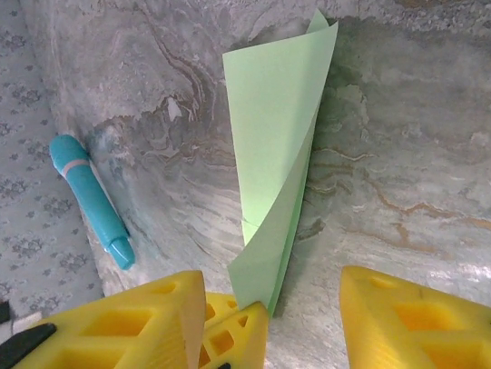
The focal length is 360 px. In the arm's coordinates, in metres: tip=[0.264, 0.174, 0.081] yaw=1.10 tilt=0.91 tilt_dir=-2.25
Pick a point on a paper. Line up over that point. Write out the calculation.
Paper: pixel (274, 80)
Where the gripper would land: (411, 211)
Gap right in the picture ≈ -0.074 m
Gap up in the picture ≈ 0.046 m
Picture right, in the arm's axes = (cos(yaw), sin(yaw)) = (cos(1.10), sin(1.10)) = (0.454, 0.891)
Picture up, in the arm's axes = (-sin(yaw), cos(yaw)) = (-0.891, 0.454)
Move = gap right * picture right + gap up * picture up = -0.074 * (0.454, 0.891) + 0.046 * (-0.891, 0.454) = (-0.075, -0.045) m
Goal = tip + move = (0.264, 0.174) + (-0.075, -0.045) = (0.189, 0.129) m
Distance to move = sqrt((-0.075)^2 + (-0.045)^2) = 0.087 m
Lined up already (within 0.02 m)? 0.087 >= 0.02, so no
